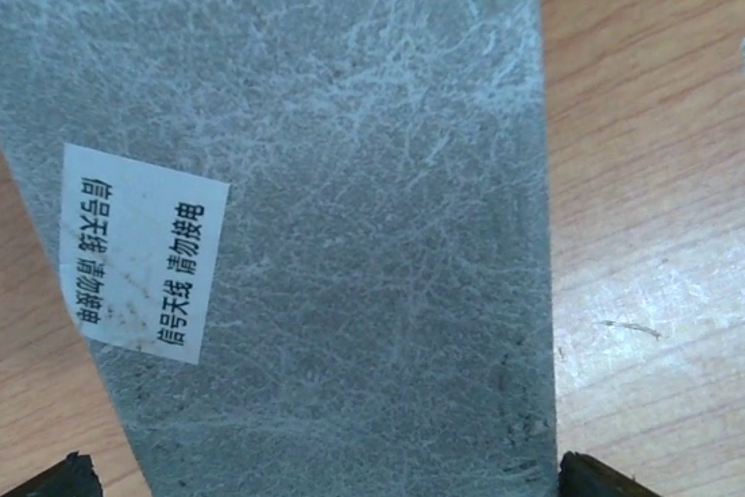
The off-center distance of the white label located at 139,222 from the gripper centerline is 0.9 in to the left.
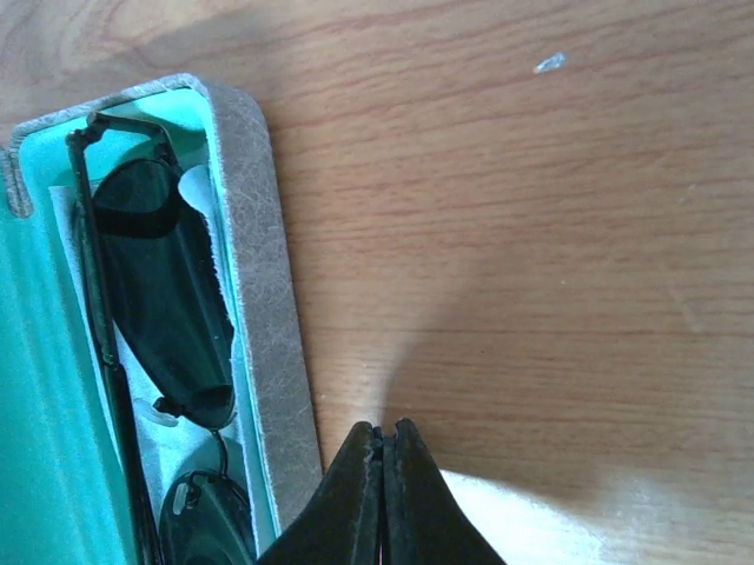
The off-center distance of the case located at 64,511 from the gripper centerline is 3.1 in to the left.
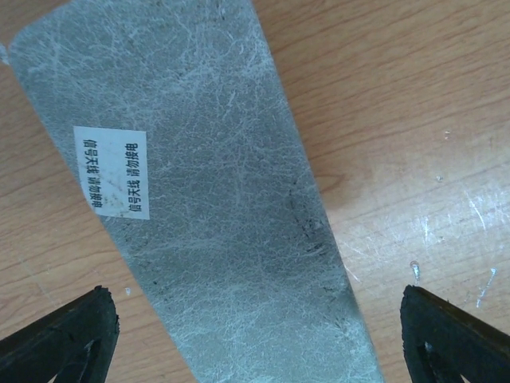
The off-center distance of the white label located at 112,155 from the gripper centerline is 1.5 in to the left.
